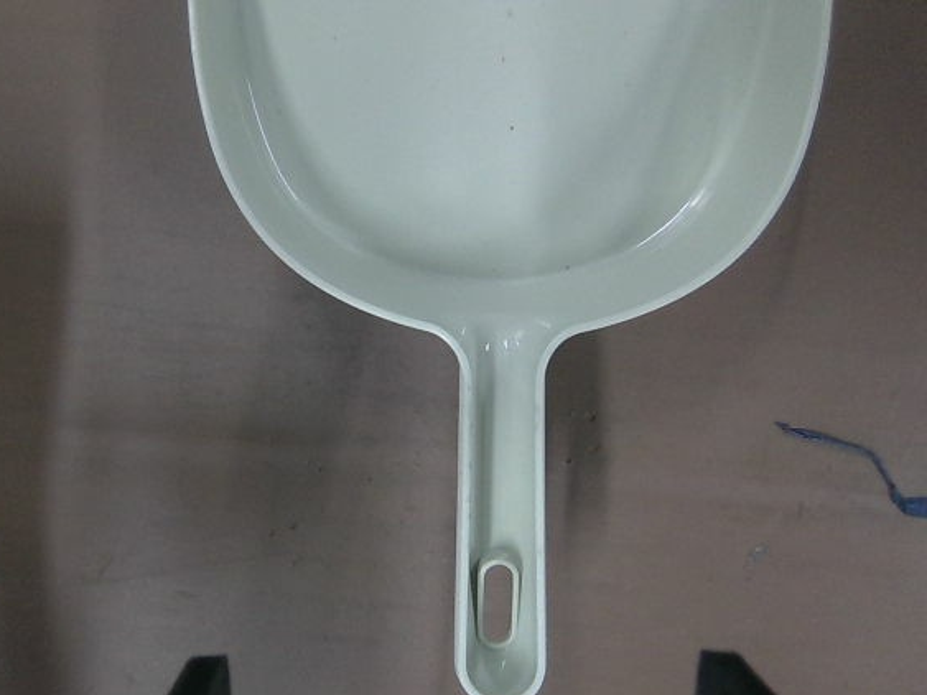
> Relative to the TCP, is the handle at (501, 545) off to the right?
yes
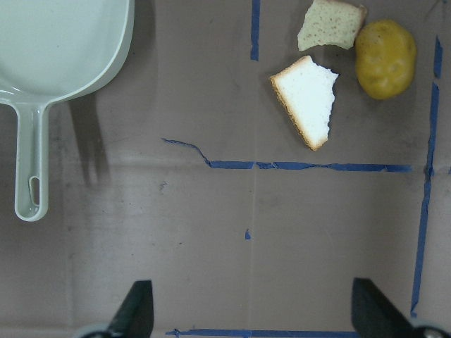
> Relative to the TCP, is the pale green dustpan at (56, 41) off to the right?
no
